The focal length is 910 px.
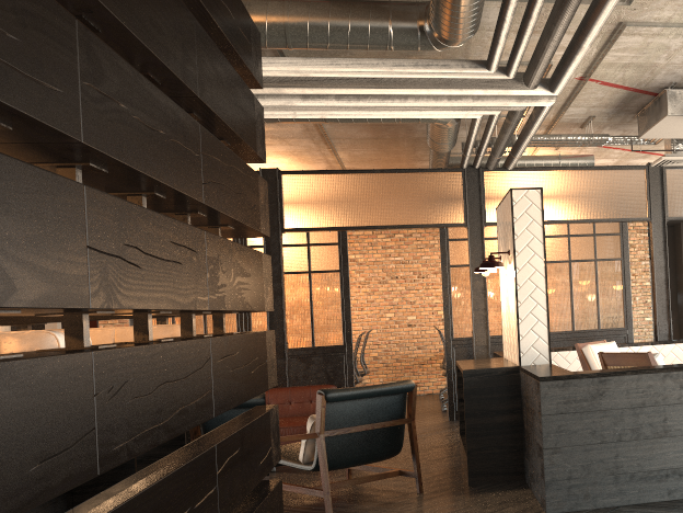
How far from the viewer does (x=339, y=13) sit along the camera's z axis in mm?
5377

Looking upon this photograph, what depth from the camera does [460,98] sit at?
259 inches

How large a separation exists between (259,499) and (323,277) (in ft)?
20.7

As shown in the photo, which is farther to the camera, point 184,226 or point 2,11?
point 184,226

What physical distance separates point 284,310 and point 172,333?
5017 millimetres

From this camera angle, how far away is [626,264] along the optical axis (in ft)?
34.4

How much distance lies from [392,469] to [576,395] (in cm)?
185

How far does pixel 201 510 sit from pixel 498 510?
107 inches

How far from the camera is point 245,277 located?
440 centimetres

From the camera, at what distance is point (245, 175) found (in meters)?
4.55

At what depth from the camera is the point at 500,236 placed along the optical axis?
7601mm

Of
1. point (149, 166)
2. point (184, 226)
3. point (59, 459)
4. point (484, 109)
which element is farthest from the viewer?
point (484, 109)

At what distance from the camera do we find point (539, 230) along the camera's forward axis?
6.58m

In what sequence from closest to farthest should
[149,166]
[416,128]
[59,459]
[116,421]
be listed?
[59,459] < [116,421] < [149,166] < [416,128]

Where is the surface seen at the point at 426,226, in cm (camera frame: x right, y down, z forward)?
(84, -31, 965)

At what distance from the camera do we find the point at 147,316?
337 centimetres

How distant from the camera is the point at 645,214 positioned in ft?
31.1

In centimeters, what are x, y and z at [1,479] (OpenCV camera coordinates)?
(-57, 40, 192)

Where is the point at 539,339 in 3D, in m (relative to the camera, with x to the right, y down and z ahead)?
(1.37, 0.59, 6.53)

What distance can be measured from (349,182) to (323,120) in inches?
90.1

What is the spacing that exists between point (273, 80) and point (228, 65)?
190 cm

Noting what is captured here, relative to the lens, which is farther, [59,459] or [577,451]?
[577,451]

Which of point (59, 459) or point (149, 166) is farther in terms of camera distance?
point (149, 166)
